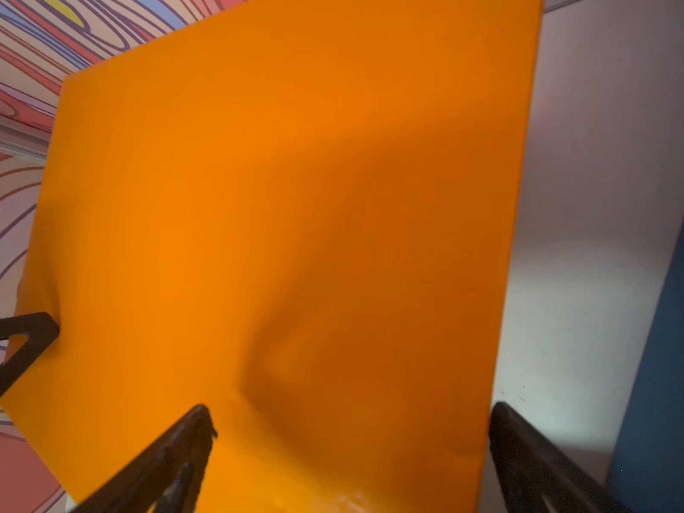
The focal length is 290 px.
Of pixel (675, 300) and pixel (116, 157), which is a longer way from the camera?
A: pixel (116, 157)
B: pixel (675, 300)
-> A
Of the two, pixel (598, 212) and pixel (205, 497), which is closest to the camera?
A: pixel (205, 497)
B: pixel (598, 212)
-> A
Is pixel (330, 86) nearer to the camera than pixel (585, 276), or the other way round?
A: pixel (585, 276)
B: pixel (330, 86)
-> B
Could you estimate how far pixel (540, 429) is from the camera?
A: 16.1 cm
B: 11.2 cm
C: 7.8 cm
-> A
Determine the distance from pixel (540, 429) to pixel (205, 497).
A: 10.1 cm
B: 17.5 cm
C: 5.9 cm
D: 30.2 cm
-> B
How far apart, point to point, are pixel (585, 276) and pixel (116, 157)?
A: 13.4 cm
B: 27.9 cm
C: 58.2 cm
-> B
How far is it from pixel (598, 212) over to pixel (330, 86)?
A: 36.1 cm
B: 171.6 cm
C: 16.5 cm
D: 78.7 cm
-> C
